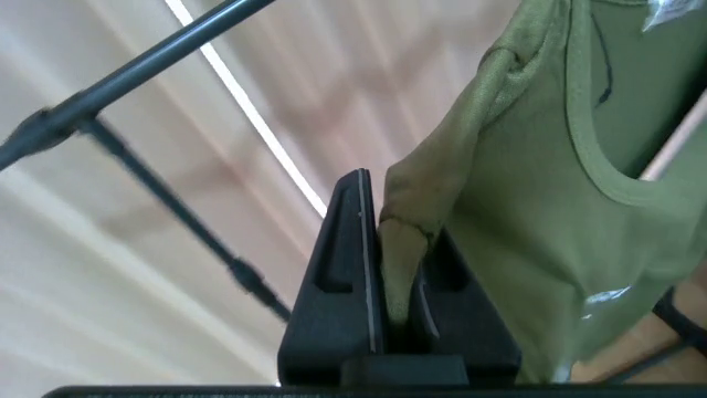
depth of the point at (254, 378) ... 1039 mm
